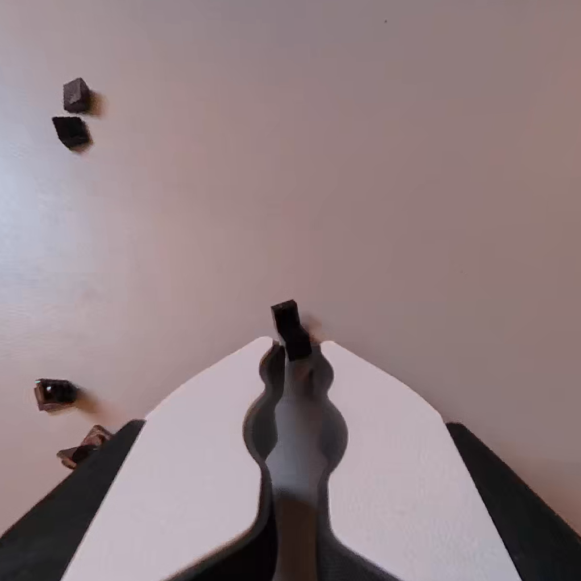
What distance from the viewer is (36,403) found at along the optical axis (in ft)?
0.484

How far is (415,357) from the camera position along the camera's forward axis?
149 mm

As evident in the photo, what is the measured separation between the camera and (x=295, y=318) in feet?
0.478

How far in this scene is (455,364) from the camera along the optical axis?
0.148 meters

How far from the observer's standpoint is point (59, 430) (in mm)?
145

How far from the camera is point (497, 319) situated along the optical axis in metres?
0.151

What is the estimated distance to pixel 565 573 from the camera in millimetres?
58

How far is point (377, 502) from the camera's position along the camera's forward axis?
0.230 ft

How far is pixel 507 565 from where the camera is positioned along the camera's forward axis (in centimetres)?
5.9

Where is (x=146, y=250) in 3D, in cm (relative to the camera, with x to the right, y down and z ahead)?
(-4.7, -1.0, 15.9)

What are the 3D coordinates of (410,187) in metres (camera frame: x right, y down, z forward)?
(0.041, -0.031, 0.163)
